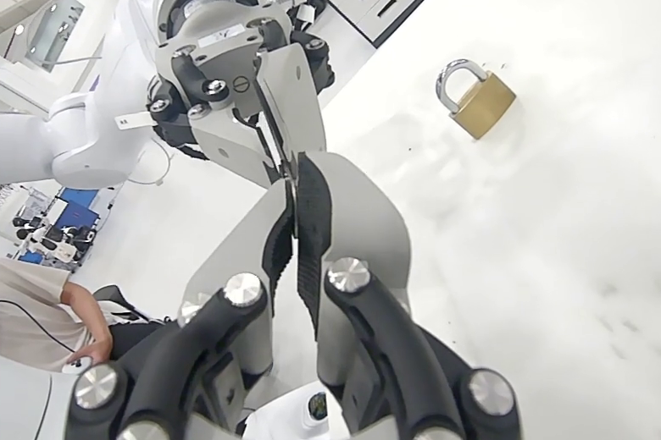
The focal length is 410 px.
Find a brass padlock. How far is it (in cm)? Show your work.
Position in the image: (488, 98)
Edges: (451, 117), (490, 72)
Span in the image = √((490 - 451)² + (117 - 72)²) = 60 px
Physical span ≈ 4.2 cm
Distance = focal length · physical span / span in the image = 410 · 4.2 / 60 = 28.7 cm
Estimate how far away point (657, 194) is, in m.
0.19
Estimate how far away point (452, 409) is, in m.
0.06
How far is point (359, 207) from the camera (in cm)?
10.0
